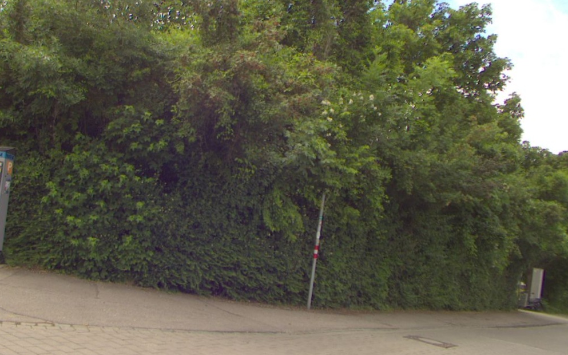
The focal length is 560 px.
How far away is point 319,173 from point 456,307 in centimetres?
1109

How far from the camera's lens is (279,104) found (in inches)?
381

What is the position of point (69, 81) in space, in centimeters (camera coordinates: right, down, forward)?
(-343, -150, 871)

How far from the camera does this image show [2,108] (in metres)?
9.72

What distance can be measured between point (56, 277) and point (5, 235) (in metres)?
1.15

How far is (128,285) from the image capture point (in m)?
9.45

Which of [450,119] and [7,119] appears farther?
[450,119]

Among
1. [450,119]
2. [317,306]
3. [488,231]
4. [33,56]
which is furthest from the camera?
[488,231]

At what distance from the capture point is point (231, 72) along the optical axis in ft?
27.2

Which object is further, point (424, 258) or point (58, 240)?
point (424, 258)

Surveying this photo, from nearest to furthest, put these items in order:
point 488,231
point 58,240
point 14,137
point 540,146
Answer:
point 58,240 < point 14,137 < point 488,231 < point 540,146

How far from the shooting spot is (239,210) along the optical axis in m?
10.6

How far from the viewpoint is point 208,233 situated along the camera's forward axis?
10.0 m

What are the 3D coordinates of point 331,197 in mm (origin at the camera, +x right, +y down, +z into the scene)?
(969, 417, 12258)

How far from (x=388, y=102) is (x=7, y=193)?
784cm

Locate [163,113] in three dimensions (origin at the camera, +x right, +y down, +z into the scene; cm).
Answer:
(-203, -105, 933)

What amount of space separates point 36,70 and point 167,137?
2346 millimetres

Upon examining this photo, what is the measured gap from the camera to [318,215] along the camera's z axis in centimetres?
1261

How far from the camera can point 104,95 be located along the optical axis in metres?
9.40

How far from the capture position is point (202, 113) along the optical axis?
30.5ft

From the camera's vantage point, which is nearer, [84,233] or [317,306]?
[84,233]

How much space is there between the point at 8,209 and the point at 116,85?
2721 millimetres

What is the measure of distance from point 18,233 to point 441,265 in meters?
13.5
